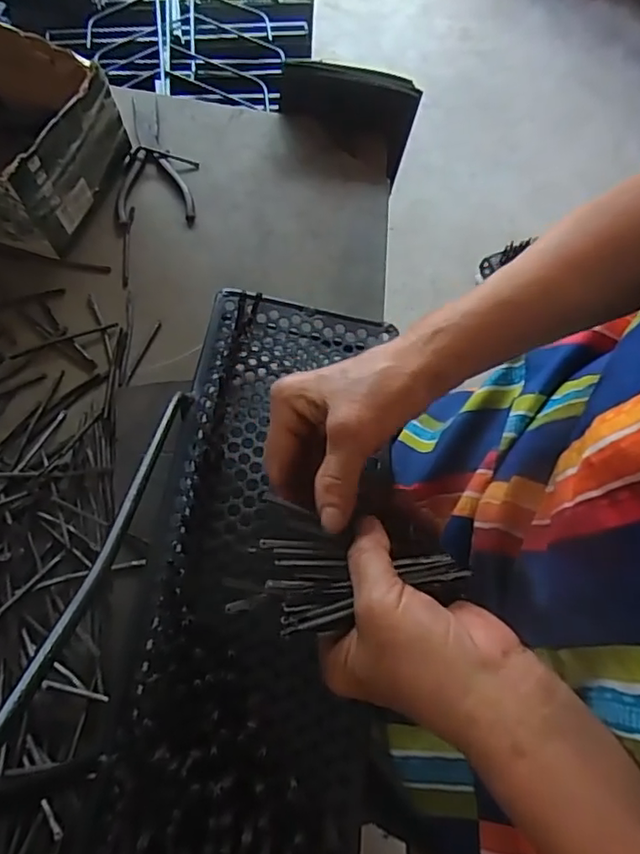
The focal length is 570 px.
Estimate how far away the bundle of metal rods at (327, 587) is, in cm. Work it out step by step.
Edges: (256, 544), (465, 581)
Physical size ≈ 11.3 cm
Apparent size = sqrt((465 - 256)^2 + (581 - 544)^2) = 212 px
Distance from the camera = focal length * physical size / apparent size = 570 * 11.3 / 212 = 30.4 cm
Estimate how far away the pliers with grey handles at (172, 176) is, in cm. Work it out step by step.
Edges: (115, 206), (195, 206)
Physical size ≈ 8.6 cm
Apparent size = 195 - 115 = 80 px
Distance from the camera = focal length * physical size / apparent size = 570 * 8.6 / 80 = 61.3 cm
